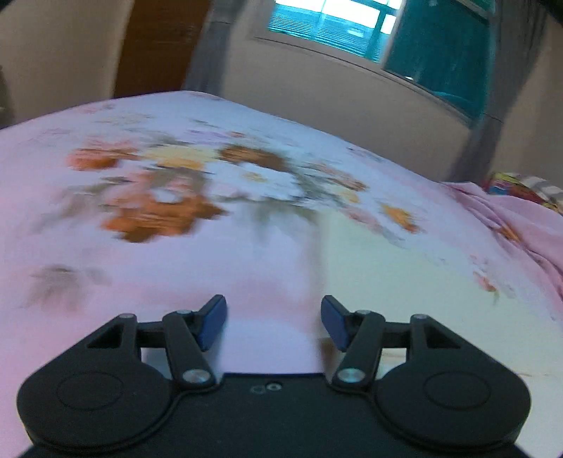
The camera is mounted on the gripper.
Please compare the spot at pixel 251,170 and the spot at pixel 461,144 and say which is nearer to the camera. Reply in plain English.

Checking the spot at pixel 251,170 against the spot at pixel 461,144, the one with less depth is the spot at pixel 251,170.

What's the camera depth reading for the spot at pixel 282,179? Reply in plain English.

The distance between the lens and the spot at pixel 282,179 is 0.364 metres.

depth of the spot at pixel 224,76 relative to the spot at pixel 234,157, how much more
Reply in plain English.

The extra depth of the spot at pixel 224,76 over the spot at pixel 234,157 is 1.087 metres.

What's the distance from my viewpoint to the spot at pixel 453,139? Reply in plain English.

From the lens, the spot at pixel 453,139 is about 1.279 metres away.

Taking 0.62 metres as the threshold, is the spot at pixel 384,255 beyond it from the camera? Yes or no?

No

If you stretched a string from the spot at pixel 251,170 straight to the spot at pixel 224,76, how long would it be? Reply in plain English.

Taking depth into account, the spot at pixel 251,170 and the spot at pixel 224,76 are 1.515 metres apart.

